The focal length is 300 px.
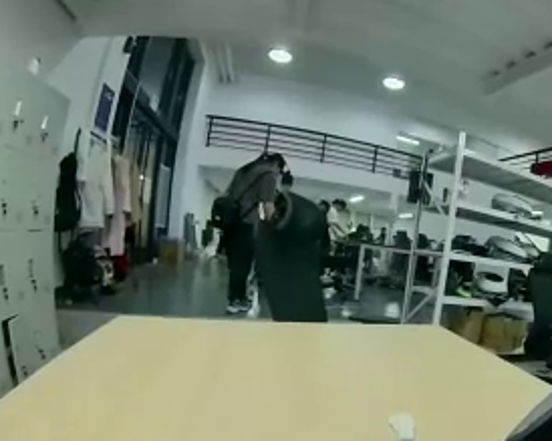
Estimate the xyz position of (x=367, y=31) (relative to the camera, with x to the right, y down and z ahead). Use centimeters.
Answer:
(64.7, -165.0, 247.0)

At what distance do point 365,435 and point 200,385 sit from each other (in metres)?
0.291

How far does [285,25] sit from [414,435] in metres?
2.839

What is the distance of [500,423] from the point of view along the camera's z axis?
0.297m

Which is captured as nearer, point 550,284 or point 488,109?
point 550,284

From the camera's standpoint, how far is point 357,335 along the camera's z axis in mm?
767

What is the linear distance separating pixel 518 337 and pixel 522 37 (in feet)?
8.586

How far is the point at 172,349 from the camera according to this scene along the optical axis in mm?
643

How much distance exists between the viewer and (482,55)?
221.9 centimetres

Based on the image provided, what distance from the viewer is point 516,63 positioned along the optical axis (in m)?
2.088

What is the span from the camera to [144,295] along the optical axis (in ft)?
11.211

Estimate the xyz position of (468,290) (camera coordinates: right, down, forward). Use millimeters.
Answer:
(1573, 544, 2147)

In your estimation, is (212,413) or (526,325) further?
(526,325)

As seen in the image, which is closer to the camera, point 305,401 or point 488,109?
point 305,401

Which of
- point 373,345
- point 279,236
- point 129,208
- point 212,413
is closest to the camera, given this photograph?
point 212,413

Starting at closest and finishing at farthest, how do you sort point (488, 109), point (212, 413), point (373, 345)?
point (212, 413) → point (373, 345) → point (488, 109)

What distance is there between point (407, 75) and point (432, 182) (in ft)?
3.276

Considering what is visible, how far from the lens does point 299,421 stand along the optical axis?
0.370 m

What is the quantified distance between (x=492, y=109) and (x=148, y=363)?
3.474 meters

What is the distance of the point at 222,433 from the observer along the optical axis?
1.149 ft

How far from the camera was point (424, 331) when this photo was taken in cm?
80.7

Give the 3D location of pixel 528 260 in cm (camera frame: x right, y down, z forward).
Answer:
(224.1, 26.2, 211.8)

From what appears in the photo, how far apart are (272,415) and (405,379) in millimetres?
268
